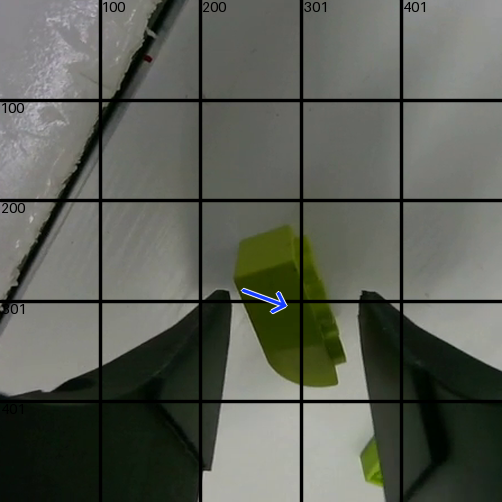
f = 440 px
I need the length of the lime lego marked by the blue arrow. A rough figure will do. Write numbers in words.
Five centimetres.

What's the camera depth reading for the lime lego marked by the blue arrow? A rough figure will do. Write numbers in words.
Thirteen centimetres.

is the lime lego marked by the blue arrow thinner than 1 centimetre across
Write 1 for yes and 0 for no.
0

